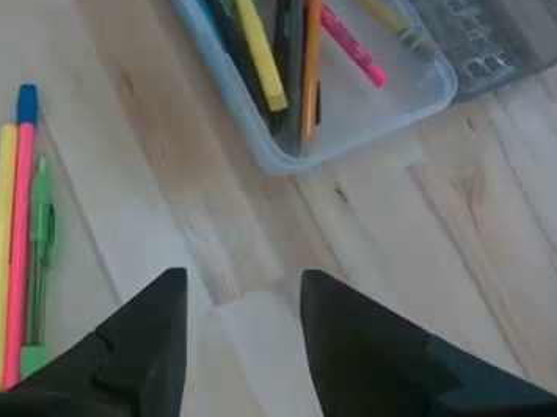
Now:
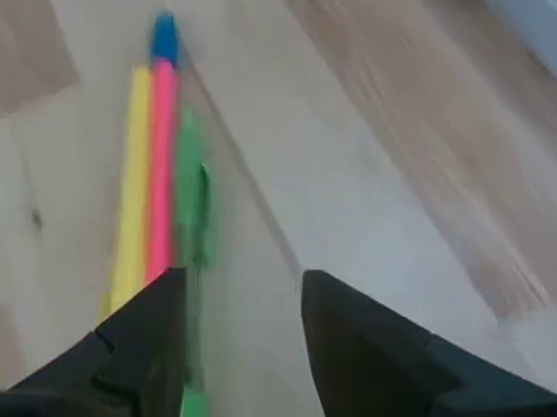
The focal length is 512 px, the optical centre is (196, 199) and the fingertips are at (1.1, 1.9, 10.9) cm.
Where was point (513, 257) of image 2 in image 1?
[227, 271]
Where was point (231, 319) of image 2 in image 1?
[64, 302]
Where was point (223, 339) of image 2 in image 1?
[58, 315]
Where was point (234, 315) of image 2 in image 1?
[66, 300]
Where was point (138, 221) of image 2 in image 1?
[5, 237]
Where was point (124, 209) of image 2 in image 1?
out of view
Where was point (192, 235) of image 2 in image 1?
[42, 248]
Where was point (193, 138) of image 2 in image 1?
[46, 180]
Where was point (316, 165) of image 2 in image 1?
[123, 204]
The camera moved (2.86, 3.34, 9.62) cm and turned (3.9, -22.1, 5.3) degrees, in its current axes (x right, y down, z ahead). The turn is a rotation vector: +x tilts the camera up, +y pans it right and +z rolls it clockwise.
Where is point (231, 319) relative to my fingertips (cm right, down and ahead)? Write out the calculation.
In image 1: (64, 302)
Lens distortion: small
With the camera's turn undone = (64, 302) rotated by (-3.9, 22.1, -5.3) degrees = (276, 339)
Shift in x = 276 - 231 = 45 px
Pixels from centre = 276 - 196 = 80 px
Depth = (focal length · move right - pixels from centre · move ahead) / shift = (512 · 2.86 - 80 · 9.62) / 45 = (1464.32 - 769.6) / 45 = 694.72 / 45 = 15.4 cm
Right of the camera = (x - centre x) · depth / focal length = (231 - 196) · 15.4 / 512 = 1.1 cm
Down from the camera = (y - centre y) · depth / focal length = (319 - 199) · 15.4 / 512 = 3.6 cm
Offset = (right, down, depth) - fingertips = (1.1, 3.6, 15.4) - (1.1, 1.9, 10.9) = (0.0, 1.7, 4.5) cm
If I closed now, would that point be between the fingertips? no
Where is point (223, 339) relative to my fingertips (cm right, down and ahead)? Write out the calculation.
In image 1: (58, 315)
Lens distortion: small
With the camera's turn undone = (58, 315) rotated by (-3.9, 22.1, -5.3) degrees = (271, 352)
Shift in x = 271 - 223 = 48 px
Pixels from centre = 271 - 196 = 75 px
Depth = (focal length · move right - pixels from centre · move ahead) / shift = (512 · 2.86 - 75 · 9.62) / 48 = (1464.32 - 721.5) / 48 = 742.82 / 48 = 15.5 cm
Right of the camera = (x - centre x) · depth / focal length = (223 - 196) · 15.5 / 512 = 0.8 cm
Down from the camera = (y - centre y) · depth / focal length = (339 - 199) · 15.5 / 512 = 4.2 cm
Offset = (right, down, depth) - fingertips = (0.8, 4.2, 15.5) - (1.1, 1.9, 10.9) = (-0.3, 2.3, 4.6) cm
If I closed now, would that point be between the fingertips? no
